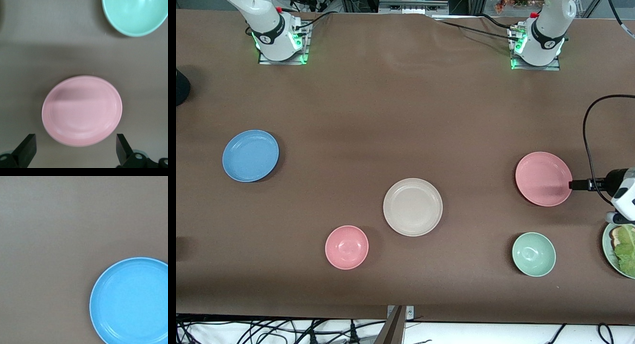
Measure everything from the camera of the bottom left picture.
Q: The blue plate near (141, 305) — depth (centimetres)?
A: 55.7 centimetres
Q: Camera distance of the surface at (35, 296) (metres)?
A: 0.612 metres
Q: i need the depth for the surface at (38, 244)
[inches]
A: 23.6 inches
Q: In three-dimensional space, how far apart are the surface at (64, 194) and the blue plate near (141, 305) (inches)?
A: 10.2 inches
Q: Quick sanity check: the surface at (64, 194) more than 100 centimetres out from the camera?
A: no
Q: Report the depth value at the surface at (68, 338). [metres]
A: 0.606 metres
